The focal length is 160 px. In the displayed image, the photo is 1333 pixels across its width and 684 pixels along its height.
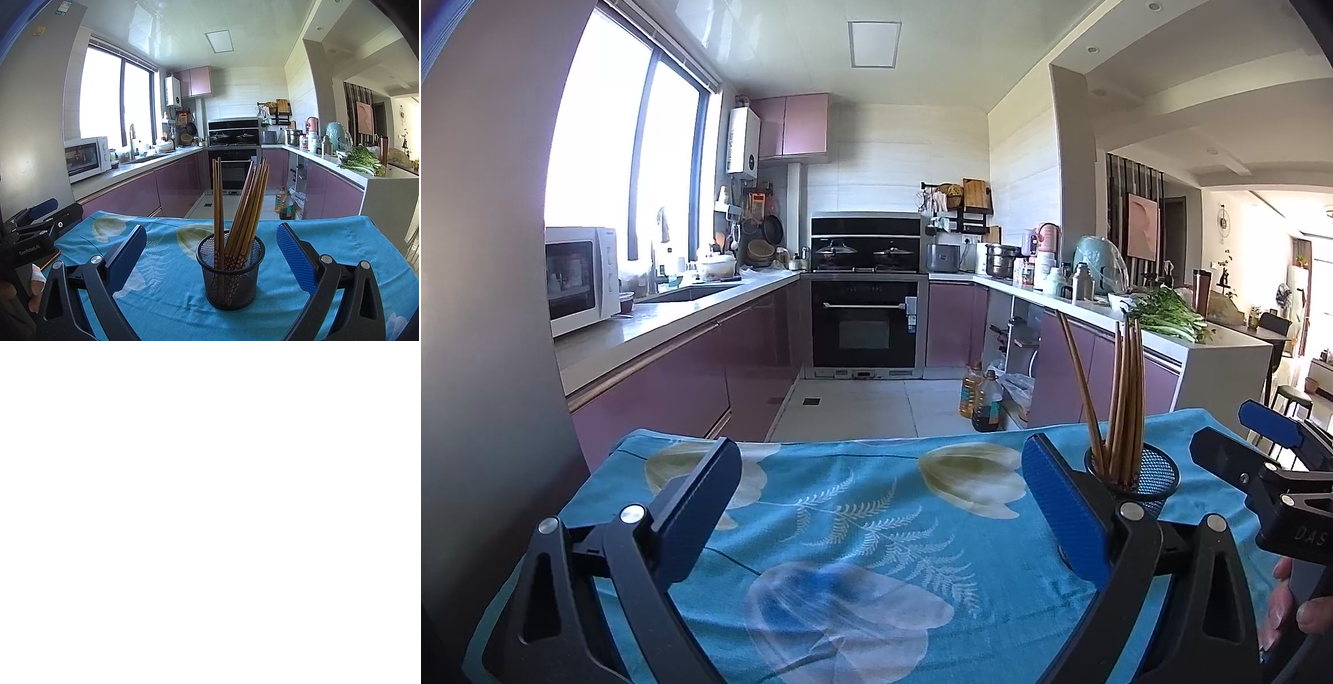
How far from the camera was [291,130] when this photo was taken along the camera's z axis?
6.226 ft

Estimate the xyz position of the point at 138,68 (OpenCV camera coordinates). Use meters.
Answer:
(-1.077, -1.693, 1.792)

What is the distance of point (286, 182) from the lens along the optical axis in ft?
7.33

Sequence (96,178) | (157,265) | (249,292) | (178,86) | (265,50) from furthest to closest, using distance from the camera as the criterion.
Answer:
(178,86), (265,50), (96,178), (157,265), (249,292)

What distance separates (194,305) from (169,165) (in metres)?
1.38

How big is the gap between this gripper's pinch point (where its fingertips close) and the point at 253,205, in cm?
10.9

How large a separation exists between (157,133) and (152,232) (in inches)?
90.67

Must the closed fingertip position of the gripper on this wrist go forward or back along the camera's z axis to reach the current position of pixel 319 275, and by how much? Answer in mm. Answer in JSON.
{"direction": "back", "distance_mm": 73}

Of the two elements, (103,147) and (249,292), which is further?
(103,147)

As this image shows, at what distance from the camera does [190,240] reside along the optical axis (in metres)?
0.37

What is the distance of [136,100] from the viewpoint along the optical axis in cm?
189.5

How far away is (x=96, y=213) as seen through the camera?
0.49 meters

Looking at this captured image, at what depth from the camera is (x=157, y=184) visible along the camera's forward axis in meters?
1.28

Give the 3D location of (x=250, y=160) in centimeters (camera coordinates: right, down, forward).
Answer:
(60.9, -33.3, 239.1)

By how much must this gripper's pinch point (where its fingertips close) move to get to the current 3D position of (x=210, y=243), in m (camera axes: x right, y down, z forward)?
(-0.001, 0.052, 0.090)

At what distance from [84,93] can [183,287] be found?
1.75m

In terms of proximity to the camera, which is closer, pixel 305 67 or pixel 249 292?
pixel 249 292

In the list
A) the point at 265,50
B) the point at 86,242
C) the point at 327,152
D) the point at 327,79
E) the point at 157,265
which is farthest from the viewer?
the point at 265,50

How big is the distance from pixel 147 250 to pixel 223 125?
2.70m

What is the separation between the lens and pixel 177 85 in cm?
244.6

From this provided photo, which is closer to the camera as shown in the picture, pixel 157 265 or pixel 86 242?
pixel 157 265

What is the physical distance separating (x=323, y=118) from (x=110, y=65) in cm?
254.9

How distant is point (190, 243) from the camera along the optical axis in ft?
1.19

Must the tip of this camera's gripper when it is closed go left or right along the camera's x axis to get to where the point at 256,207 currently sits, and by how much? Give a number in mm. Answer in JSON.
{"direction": "right", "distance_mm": 63}

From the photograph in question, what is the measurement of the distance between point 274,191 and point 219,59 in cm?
238.4

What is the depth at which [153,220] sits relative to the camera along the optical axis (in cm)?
44.3

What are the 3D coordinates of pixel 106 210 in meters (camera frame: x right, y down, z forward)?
(-0.555, 0.153, 0.727)
